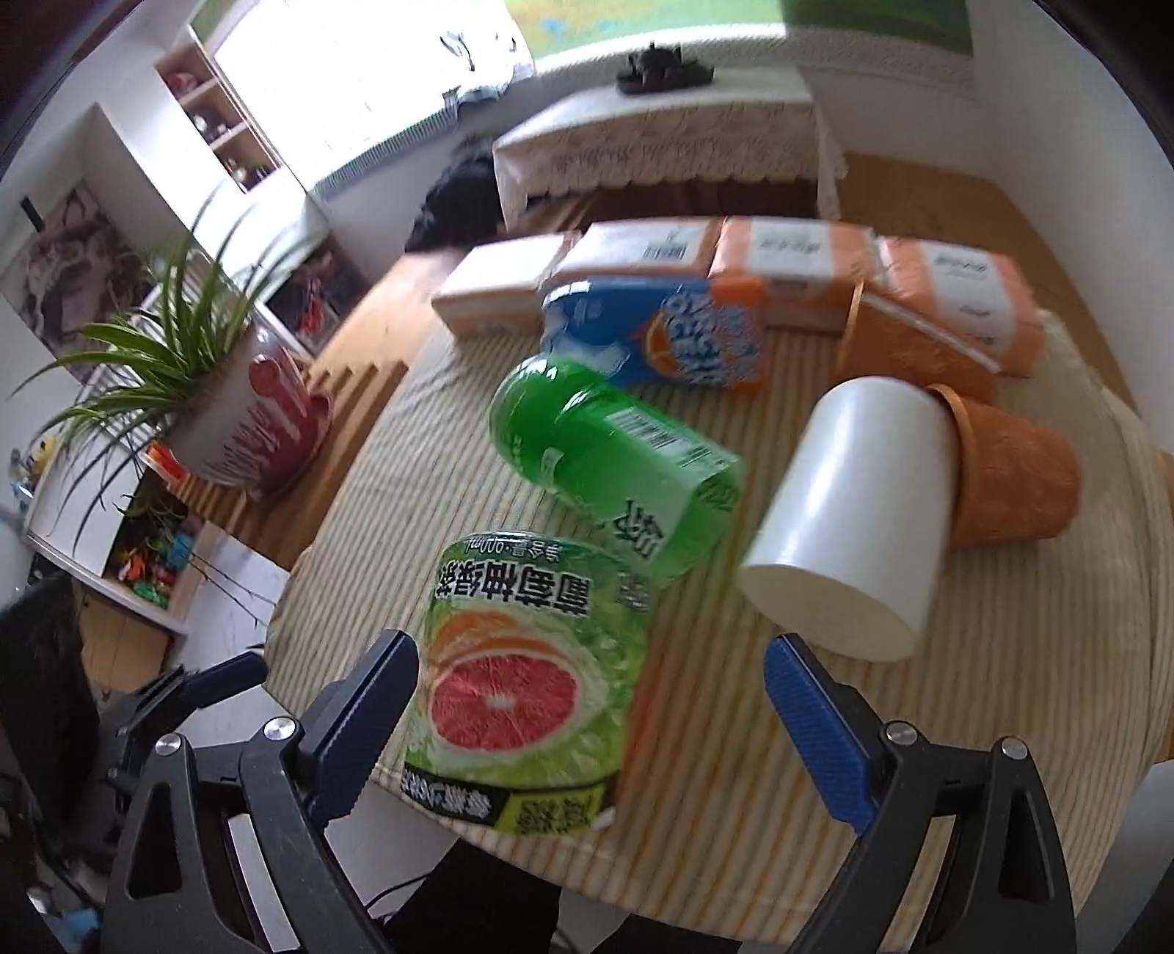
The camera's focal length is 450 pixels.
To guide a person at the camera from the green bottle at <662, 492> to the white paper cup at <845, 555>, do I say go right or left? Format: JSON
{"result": "right"}

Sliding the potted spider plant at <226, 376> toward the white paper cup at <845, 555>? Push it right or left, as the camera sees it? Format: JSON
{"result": "right"}

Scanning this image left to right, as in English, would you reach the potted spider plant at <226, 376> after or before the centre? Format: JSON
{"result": "before"}

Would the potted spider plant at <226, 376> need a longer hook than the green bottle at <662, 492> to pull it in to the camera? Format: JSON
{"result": "yes"}

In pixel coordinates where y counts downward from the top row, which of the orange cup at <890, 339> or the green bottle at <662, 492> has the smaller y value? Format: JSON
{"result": "the orange cup"}

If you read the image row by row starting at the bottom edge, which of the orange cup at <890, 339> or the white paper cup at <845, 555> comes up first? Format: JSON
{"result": "the white paper cup"}

